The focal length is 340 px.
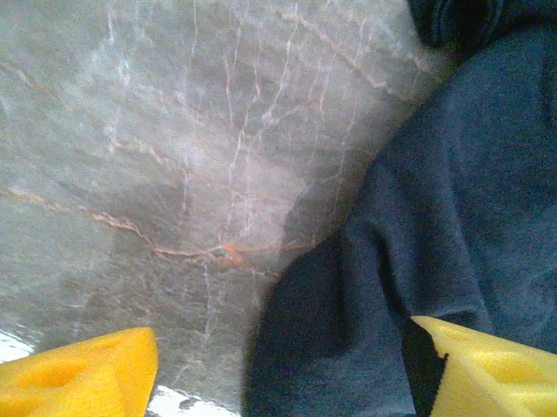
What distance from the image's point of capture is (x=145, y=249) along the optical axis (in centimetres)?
12.1

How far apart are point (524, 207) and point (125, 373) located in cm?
14.1

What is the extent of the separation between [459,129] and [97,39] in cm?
13.5

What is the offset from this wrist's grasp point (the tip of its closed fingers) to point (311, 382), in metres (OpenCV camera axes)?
(0.011, 0.025, 0.023)

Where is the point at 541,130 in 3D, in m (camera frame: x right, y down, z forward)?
(0.102, -0.030, 0.130)

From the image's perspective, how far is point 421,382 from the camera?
0.08m

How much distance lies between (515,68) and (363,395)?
0.449 feet

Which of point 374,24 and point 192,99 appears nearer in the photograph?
point 192,99

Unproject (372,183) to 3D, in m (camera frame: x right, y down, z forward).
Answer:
(0.036, -0.009, 0.125)

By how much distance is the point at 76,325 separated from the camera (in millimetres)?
114

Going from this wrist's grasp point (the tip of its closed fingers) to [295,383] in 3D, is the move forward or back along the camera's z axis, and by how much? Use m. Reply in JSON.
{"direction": "forward", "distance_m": 0.025}

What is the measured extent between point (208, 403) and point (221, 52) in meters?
0.13

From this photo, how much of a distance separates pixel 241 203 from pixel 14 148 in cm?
7.6

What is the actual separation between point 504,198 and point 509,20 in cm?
7.5

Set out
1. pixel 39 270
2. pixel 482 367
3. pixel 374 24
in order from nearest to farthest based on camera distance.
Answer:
pixel 482 367, pixel 39 270, pixel 374 24

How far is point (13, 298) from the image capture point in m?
0.11

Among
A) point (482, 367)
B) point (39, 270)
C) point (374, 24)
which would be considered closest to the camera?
point (482, 367)

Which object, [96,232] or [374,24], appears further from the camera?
[374,24]

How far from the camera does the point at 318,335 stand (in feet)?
0.38

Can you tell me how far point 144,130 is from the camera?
0.398 ft

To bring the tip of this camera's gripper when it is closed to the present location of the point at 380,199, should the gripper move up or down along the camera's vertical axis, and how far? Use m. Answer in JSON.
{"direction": "up", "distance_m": 0.038}

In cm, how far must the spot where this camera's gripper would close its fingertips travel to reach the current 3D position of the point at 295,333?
3.1

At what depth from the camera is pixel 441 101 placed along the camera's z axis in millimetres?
129

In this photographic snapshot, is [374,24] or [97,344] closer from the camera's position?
[97,344]

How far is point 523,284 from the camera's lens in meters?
0.14

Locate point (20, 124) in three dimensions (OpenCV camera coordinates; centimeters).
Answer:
(-8.2, -2.7, 10.9)

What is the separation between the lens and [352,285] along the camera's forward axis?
0.387ft
